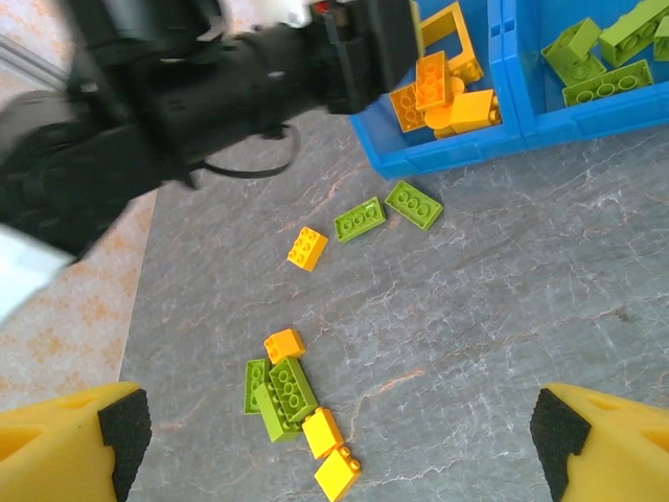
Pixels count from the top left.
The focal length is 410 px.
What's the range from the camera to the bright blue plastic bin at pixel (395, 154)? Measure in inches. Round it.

~17 inches

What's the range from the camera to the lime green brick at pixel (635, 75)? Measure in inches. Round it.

~14 inches

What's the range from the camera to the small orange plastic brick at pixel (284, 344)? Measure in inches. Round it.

~19 inches

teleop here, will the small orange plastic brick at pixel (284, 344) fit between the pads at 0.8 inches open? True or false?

false

